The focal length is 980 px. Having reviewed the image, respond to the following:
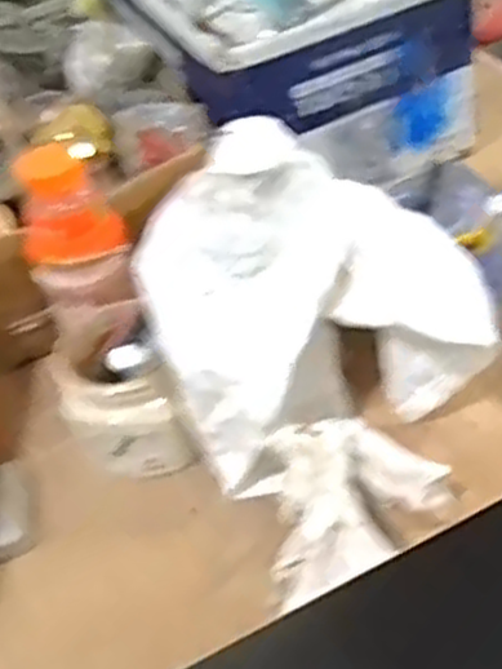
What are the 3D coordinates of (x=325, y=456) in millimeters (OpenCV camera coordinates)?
(48, 78, 631)

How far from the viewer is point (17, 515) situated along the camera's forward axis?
2.183 ft

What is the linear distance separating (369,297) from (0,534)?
0.936 feet

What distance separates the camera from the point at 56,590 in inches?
24.89

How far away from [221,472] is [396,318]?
0.517 feet

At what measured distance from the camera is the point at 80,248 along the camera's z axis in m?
0.681

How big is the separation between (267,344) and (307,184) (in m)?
0.106

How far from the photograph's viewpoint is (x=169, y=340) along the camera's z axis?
617 mm

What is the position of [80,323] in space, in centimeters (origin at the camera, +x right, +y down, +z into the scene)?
(-12.0, -0.8, 70.2)

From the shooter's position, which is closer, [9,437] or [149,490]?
[149,490]

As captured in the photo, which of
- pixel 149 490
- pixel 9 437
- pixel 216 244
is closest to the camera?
pixel 216 244

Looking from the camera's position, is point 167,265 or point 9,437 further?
point 9,437

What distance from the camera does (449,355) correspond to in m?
0.632

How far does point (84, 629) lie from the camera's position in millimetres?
611

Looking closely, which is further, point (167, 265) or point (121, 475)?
point (121, 475)

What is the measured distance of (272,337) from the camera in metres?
0.631

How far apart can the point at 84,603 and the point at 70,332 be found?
187 millimetres

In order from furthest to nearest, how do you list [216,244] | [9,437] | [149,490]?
1. [9,437]
2. [149,490]
3. [216,244]

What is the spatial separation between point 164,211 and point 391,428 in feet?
0.710

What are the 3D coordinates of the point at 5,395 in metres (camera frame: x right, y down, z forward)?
(-0.187, 0.046, 0.770)

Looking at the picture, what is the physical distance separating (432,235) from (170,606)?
28.7cm

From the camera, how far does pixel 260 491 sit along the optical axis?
0.655 m

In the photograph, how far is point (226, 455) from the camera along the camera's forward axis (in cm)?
65.8
